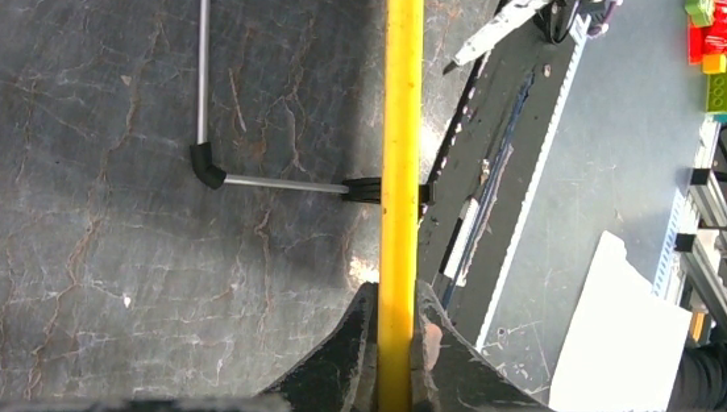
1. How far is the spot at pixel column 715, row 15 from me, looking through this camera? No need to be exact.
82 cm.
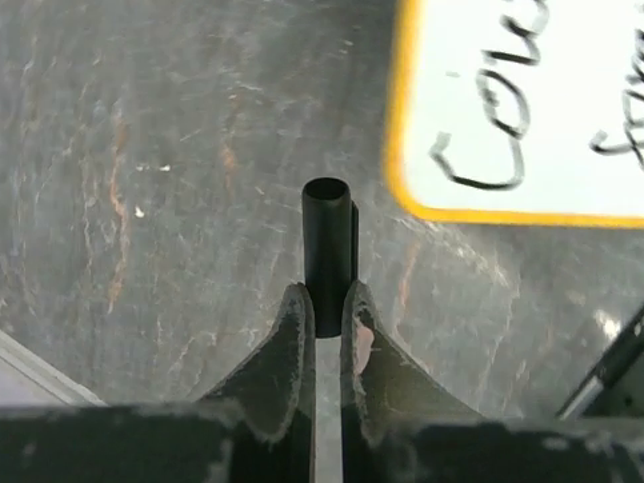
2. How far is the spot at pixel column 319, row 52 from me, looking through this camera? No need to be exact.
44 cm.
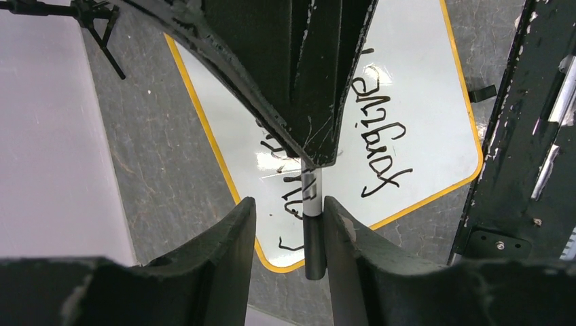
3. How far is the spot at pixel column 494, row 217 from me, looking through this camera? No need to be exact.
39 cm.
